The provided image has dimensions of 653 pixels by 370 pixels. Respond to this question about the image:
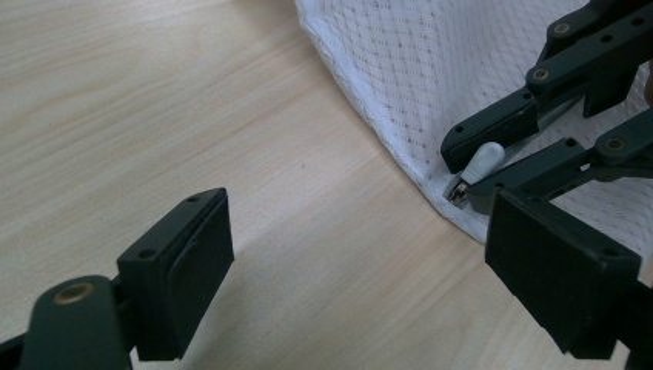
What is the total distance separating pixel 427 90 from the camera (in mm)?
167

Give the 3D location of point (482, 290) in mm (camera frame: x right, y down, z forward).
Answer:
(66, 45, 141)

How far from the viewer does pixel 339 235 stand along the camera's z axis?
13.8 centimetres

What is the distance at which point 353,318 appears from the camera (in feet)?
0.413

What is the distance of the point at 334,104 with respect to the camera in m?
0.164

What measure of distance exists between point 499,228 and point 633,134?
6.4cm

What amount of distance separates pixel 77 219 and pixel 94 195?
1.0 centimetres

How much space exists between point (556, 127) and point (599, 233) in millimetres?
114

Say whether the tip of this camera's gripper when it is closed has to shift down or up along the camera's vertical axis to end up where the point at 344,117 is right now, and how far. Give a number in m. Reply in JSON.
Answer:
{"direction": "up", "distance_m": 0.040}

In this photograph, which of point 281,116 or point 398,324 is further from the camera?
point 281,116

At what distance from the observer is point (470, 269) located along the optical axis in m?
0.144

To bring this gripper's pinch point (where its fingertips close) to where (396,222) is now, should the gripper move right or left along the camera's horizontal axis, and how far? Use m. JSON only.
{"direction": "right", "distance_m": 0.021}

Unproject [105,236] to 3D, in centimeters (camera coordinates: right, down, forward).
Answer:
(-8.0, 1.8, 12.0)

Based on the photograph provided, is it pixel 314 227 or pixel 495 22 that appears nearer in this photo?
pixel 314 227

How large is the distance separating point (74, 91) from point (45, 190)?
0.147ft

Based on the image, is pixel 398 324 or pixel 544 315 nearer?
pixel 544 315

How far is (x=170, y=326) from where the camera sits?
0.062 m

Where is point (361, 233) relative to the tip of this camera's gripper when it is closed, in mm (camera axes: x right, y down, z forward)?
(5, 13, 27)

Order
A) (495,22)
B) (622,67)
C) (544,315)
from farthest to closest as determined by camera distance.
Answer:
(495,22) → (622,67) → (544,315)

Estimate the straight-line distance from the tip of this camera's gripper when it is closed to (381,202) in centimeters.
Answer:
3.7

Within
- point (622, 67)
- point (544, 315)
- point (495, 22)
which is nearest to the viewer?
point (544, 315)

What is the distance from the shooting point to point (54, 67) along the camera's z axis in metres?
0.142

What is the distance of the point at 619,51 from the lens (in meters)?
0.119

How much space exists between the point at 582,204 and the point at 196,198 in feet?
0.586

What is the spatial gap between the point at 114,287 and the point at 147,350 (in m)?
0.014

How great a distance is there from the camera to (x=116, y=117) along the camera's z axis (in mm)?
138

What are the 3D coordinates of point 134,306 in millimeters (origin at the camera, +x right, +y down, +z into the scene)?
(-35, 22, 61)
